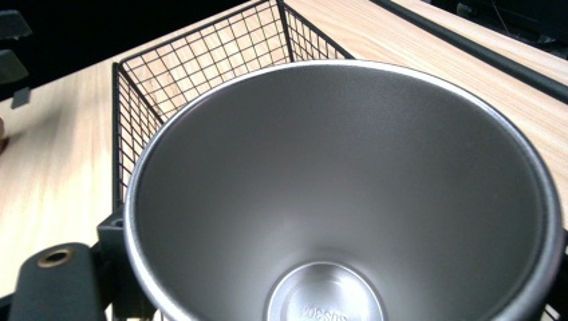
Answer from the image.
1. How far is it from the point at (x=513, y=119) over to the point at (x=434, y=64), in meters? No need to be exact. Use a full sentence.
Between the point at (x=513, y=119) and the point at (x=434, y=64), the distance is 0.09 m.
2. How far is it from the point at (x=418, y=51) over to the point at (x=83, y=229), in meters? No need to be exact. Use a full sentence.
Between the point at (x=418, y=51) and the point at (x=83, y=229), the distance is 0.34 m.
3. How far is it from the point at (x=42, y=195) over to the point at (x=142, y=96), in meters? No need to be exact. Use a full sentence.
Between the point at (x=42, y=195) and the point at (x=142, y=96), the distance is 0.13 m.
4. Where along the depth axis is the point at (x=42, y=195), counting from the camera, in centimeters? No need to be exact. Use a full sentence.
Looking through the camera, the point at (x=42, y=195) is about 27 cm away.
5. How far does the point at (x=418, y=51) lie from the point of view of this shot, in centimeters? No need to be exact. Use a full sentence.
Relative to the camera, the point at (x=418, y=51) sits at a depth of 29 cm.
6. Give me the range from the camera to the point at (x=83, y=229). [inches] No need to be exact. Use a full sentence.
Looking through the camera, the point at (x=83, y=229) is about 9 in away.
